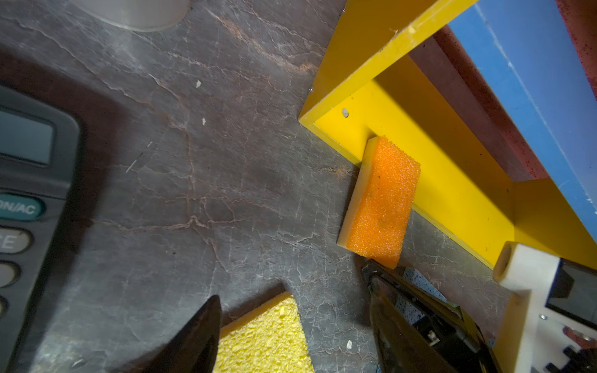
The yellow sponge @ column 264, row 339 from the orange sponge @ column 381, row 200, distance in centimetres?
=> roughly 15.7 cm
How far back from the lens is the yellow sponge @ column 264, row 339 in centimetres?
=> roughly 15.3 cm
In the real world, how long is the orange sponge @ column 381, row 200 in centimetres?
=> roughly 11.9 cm
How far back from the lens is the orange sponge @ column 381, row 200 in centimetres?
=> roughly 21.7 cm
